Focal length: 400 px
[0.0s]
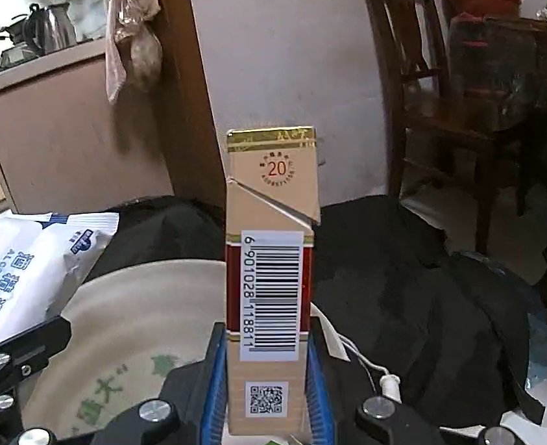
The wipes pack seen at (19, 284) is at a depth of 17 cm.
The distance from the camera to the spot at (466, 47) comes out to 128 cm.
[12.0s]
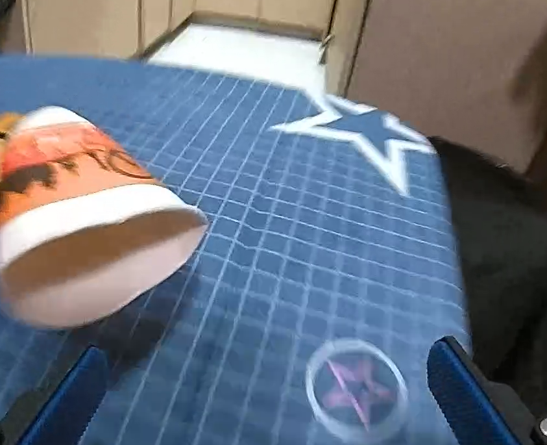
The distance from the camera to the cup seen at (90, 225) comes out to 12 cm.
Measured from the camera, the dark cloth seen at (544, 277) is 48 cm away.
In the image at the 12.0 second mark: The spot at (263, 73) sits 167 cm from the camera.
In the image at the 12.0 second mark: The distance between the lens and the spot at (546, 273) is 48 cm.
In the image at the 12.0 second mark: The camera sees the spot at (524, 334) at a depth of 50 cm.
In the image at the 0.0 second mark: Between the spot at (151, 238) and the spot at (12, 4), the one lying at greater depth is the spot at (12, 4).
